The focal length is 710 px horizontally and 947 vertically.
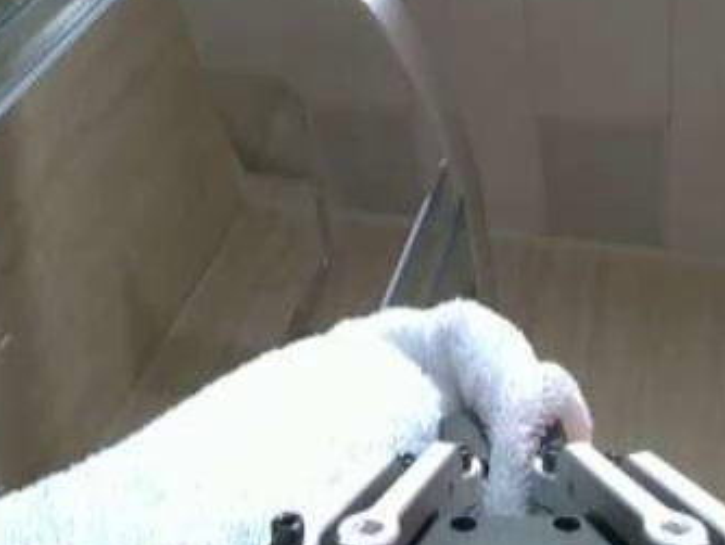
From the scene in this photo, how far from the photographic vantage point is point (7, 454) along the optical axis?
1.59 meters

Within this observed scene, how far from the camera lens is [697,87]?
1449mm

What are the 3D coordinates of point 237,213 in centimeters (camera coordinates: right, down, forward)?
(-36.5, -13.8, 220.7)

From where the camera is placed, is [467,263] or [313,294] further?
[313,294]

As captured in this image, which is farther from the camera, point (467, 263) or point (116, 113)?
point (116, 113)

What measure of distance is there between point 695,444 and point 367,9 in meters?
0.95

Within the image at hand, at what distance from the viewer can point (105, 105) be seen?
1.74m

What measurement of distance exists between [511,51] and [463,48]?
11.4 cm

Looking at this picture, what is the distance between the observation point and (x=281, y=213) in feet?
7.17

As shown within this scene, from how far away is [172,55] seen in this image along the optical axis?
191.7 centimetres

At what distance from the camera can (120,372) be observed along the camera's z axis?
184.9 centimetres

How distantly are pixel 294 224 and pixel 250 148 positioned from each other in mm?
470

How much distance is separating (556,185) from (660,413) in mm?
489

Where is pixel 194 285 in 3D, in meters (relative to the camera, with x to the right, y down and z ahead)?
(-0.455, 0.021, 2.059)

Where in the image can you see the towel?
[196,543]

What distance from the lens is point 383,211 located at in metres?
2.02

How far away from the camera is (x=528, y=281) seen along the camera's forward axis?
179.4 centimetres
